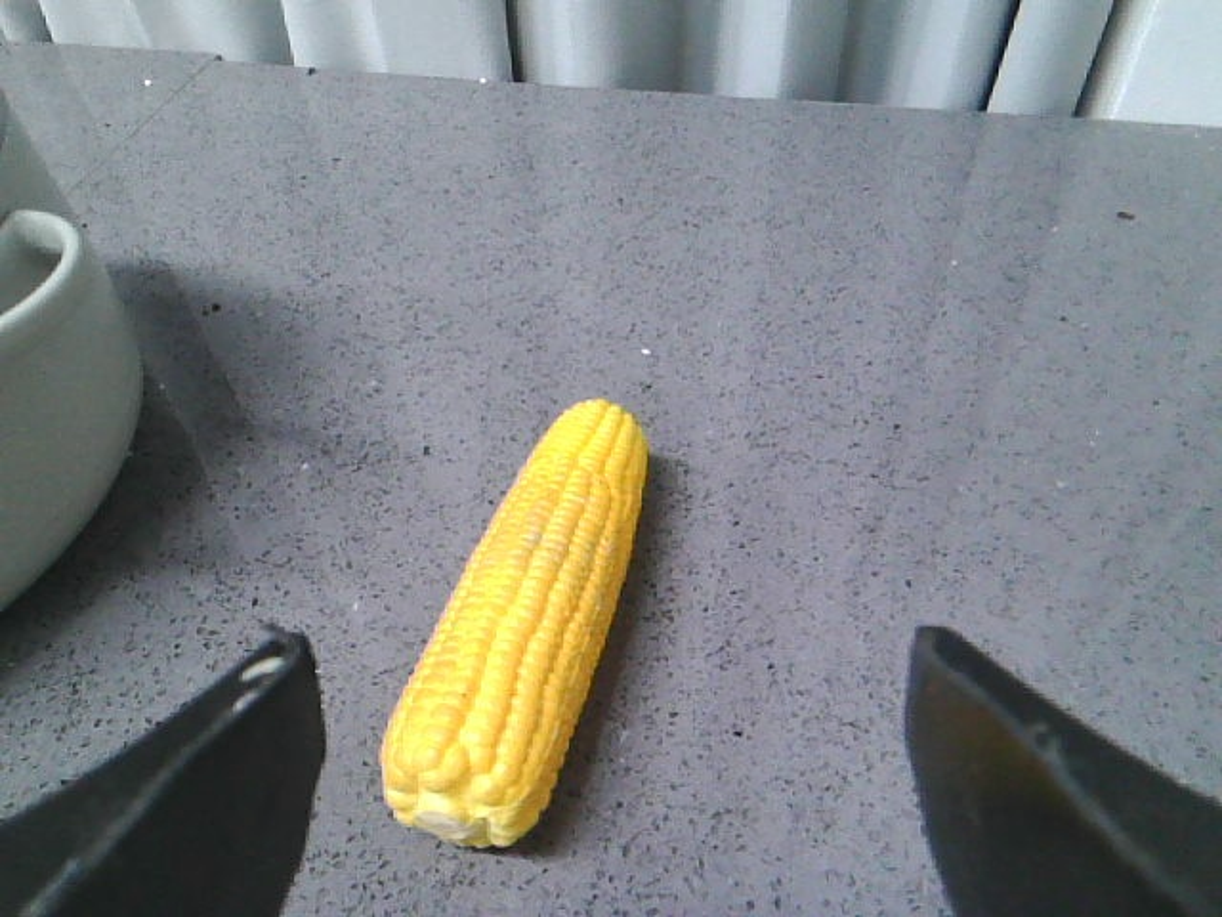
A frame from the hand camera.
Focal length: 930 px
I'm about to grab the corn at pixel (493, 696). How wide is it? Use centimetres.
4.7 cm
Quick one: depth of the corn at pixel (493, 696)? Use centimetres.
24.6 cm
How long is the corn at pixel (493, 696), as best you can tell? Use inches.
6.0 in
